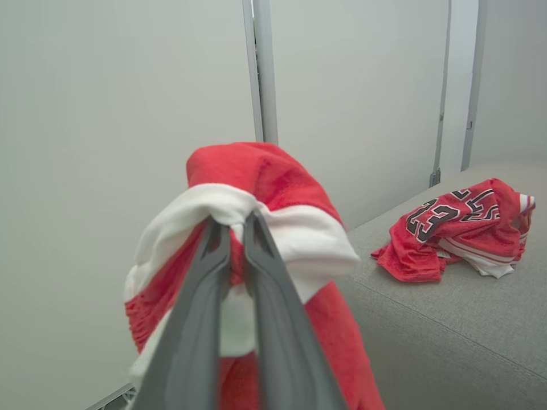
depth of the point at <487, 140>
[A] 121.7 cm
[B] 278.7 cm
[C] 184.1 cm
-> [A] 121.7 cm
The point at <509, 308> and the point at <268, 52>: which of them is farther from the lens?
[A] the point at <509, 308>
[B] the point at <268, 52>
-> [B] the point at <268, 52>
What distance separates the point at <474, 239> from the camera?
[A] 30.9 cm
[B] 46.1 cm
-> [B] 46.1 cm
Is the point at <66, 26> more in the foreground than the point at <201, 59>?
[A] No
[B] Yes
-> [B] Yes
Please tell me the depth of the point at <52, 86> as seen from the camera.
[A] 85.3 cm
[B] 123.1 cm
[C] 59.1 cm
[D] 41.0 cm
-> [D] 41.0 cm
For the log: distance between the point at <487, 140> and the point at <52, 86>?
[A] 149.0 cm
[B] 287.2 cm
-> [A] 149.0 cm
